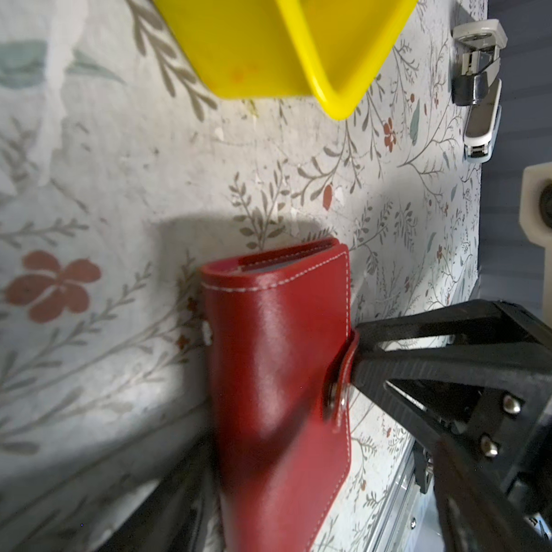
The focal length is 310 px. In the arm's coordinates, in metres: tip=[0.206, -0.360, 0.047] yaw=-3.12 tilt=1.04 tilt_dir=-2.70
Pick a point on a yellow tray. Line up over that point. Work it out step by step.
Yellow tray: at (263, 48)
Spot straight below the gripper: (297, 441)
Gap right in the image ≈ -0.026 m
Gap up in the image ≈ 0.097 m
Image right, in the arm's axes = (cos(yaw), sin(yaw)) = (cos(-3.12), sin(-3.12)) = (-1.000, -0.022)
Image up, in the arm's axes = (-sin(yaw), cos(yaw)) = (0.022, -1.000)
Move = gap right × image right + gap up × image up = -0.026 × (-1.000, -0.022) + 0.097 × (0.022, -1.000) = (0.028, -0.096) m
New position = tip + move = (0.206, -0.360) + (0.028, -0.096) = (0.234, -0.456) m
Distance to move = √(0.028² + (-0.096)²) = 0.100 m
Lined up to begin with (within 0.02 m)? 0.100 ≥ 0.02, so no
